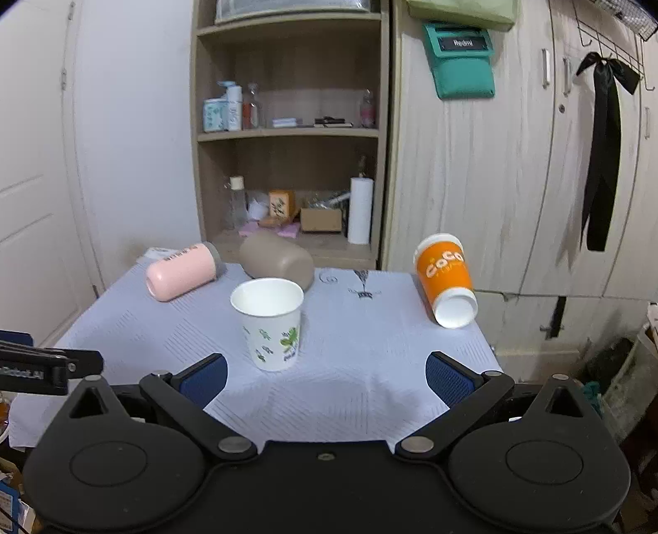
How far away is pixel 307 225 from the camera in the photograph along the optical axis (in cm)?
88.7

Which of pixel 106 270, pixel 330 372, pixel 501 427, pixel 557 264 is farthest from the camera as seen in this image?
pixel 106 270

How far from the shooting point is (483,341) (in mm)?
361

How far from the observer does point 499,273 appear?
0.708 m

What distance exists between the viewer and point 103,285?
4.253 ft

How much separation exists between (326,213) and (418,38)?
0.541 meters

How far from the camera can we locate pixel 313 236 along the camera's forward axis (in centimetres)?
89.1

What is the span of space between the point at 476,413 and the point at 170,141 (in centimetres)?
130.0

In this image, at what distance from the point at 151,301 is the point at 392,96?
631 mm

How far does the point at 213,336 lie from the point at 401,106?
561 millimetres

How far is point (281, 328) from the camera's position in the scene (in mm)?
279

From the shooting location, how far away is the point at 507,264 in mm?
694

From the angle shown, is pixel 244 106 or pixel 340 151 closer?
pixel 244 106

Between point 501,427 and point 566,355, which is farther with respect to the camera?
point 566,355

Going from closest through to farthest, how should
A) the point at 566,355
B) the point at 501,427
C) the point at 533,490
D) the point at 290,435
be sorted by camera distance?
the point at 533,490 → the point at 501,427 → the point at 290,435 → the point at 566,355

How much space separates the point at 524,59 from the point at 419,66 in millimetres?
259

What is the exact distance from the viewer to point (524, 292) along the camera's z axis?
72.4 centimetres

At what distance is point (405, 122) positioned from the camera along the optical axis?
1.936ft

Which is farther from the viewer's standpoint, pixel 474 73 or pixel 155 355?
pixel 474 73

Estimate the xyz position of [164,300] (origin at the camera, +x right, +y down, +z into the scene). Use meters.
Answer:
(-0.244, 0.047, 0.410)

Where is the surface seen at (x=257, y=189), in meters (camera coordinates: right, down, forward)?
(-0.244, -0.269, 1.022)

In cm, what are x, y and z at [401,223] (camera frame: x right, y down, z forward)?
(16.5, -10.0, 68.9)

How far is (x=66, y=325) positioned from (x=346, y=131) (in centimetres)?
143.5
